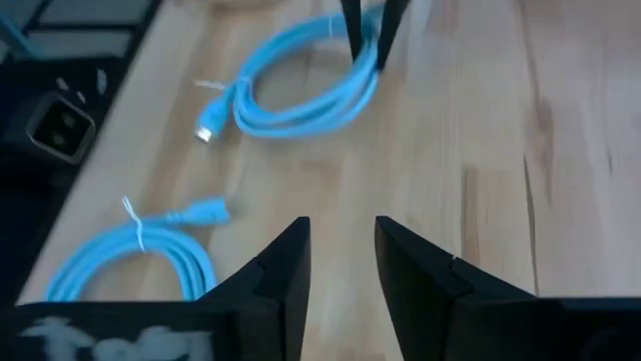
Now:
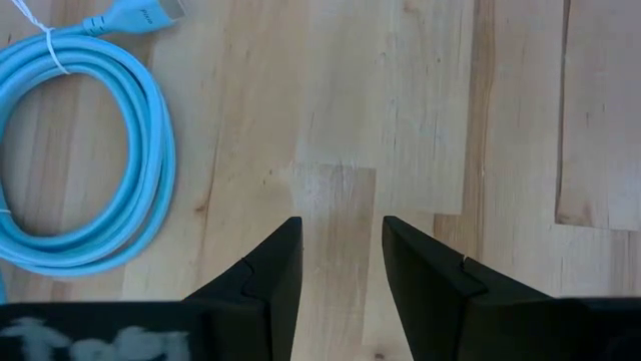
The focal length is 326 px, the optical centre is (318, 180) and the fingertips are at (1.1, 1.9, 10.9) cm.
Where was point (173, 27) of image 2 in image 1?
[230, 223]
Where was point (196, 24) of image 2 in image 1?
[247, 220]
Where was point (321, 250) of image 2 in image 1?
out of view
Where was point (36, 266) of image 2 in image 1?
out of view
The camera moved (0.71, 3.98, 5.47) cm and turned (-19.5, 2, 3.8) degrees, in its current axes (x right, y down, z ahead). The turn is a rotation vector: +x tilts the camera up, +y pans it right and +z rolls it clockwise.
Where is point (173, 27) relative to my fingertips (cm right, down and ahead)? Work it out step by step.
In image 1: (230, 223)
Lens distortion: small
Without the rotation = (230, 223) rotated by (19.5, -2, -3.8) degrees = (216, 117)
Shift in y = 117 - 27 = 90 px
Pixels from centre = 117 - 180 = -63 px
Depth = (focal length · move down - pixels from centre · move ahead) / shift = (326 · 3.98 - (-63) · 5.47) / 90 = (1297.48 - (-344.61)) / 90 = 1642.09 / 90 = 18.2 cm
Right of the camera = (x - centre x) · depth / focal length = (173 - 318) · 18.2 / 326 = -8.1 cm
Down from the camera = (y - centre y) · depth / focal length = (27 - 180) · 18.2 / 326 = -8.5 cm
From the fingertips = (right, down, depth) - fingertips = (-8.1, -8.5, 18.2) - (1.1, 1.9, 10.9) = (-9.2, -10.4, 7.3) cm
Would the fingertips close on that exact spot? no
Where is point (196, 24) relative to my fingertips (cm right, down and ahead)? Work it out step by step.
In image 1: (247, 220)
Lens distortion: small
Without the rotation = (247, 220) rotated by (19.5, -2, -3.8) degrees = (233, 113)
Shift in y = 113 - 24 = 89 px
Pixels from centre = 113 - 180 = -67 px
Depth = (focal length · move down - pixels from centre · move ahead) / shift = (326 · 3.98 - (-67) · 5.47) / 89 = (1297.48 - (-366.49)) / 89 = 1663.97 / 89 = 18.7 cm
Right of the camera = (x - centre x) · depth / focal length = (196 - 318) · 18.7 / 326 = -7.0 cm
Down from the camera = (y - centre y) · depth / focal length = (24 - 180) · 18.7 / 326 = -8.9 cm
From the fingertips = (right, down, depth) - fingertips = (-7.0, -8.9, 18.7) - (1.1, 1.9, 10.9) = (-8.1, -10.8, 7.8) cm
Would the fingertips close on that exact spot? no
